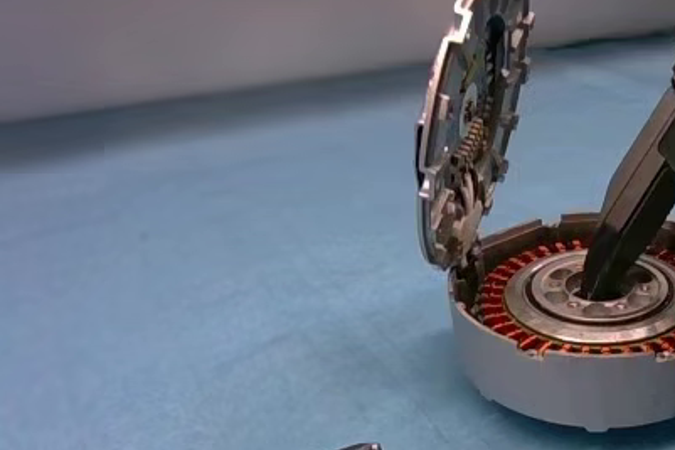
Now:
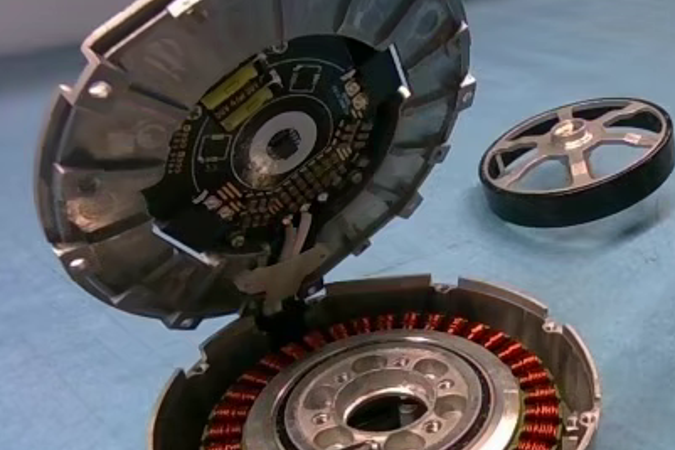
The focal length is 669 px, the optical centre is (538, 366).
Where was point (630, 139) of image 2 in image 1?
out of view
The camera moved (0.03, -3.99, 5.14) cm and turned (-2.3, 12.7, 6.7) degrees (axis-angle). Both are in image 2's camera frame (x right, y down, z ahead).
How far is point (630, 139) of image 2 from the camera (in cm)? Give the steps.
Same point in image 1: out of view, so can't triangulate
Estimated depth ≈ 26.2 cm
